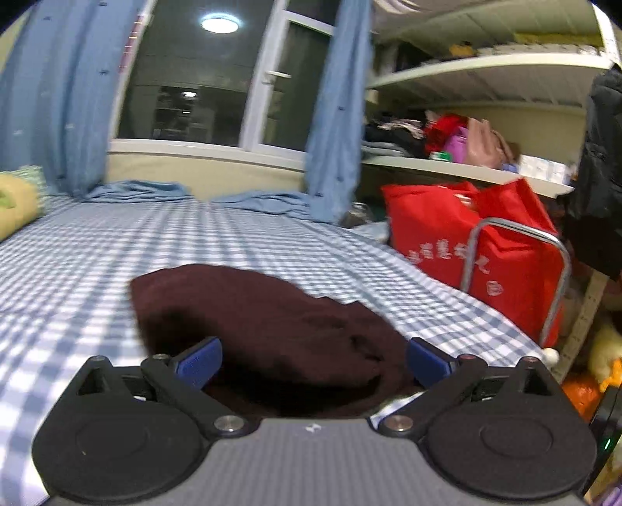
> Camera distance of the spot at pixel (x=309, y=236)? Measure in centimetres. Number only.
101.2
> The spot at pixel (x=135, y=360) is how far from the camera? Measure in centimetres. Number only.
26.9
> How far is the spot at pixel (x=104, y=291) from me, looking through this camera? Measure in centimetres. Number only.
38.4
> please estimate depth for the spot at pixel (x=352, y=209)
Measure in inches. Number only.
55.8
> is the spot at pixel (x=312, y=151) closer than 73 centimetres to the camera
no
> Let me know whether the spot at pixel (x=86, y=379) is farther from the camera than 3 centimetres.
yes
